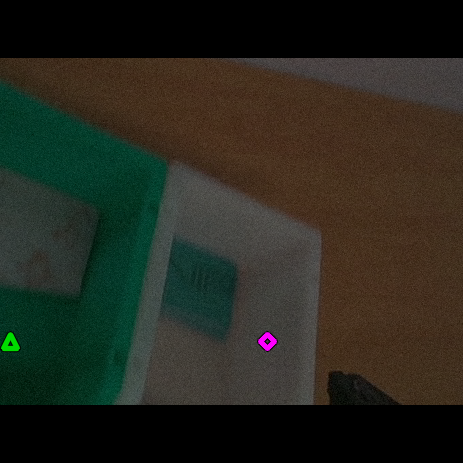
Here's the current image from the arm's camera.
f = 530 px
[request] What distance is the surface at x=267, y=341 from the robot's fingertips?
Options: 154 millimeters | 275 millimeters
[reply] 275 millimeters
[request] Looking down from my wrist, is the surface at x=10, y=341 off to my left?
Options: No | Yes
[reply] Yes
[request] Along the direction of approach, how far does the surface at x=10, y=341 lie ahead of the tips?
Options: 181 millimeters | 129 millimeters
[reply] 181 millimeters
